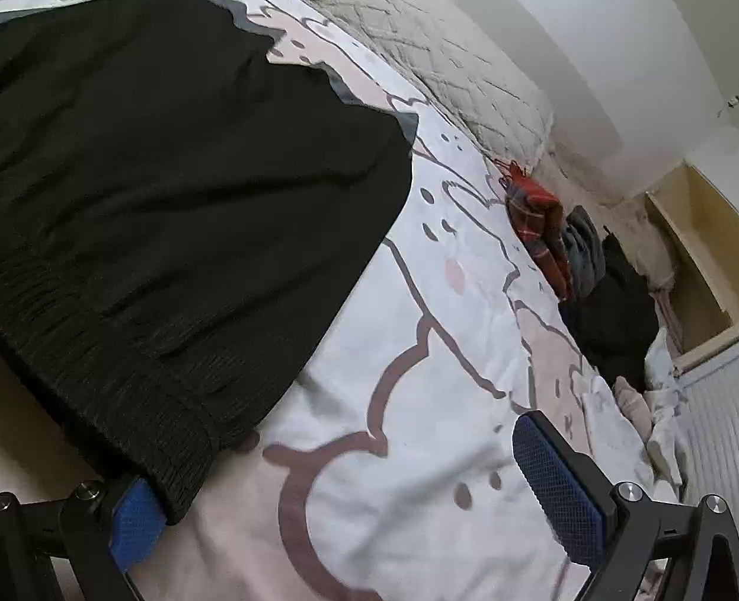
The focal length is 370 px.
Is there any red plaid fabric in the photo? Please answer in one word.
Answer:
Yes
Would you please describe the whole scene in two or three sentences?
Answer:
A dark garment with a ribbed edge lies on a white and pale pink cover printed with brown outlines, and its edge is by the left finger of a two-fingered gripper. Farther back are a quilted beige item, a red plaid cloth and other piled fabrics. A light wooden, open box-like piece stands at the right near a pale wall.
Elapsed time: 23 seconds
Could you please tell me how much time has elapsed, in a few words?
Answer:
23 seconds
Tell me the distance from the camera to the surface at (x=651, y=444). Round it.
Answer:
Roughly 18 inches.
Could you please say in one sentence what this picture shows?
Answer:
A gripper with blue pads is working over a patterned bed cover, with a dark piece of clothing lying on the left and more fabric items in the background.
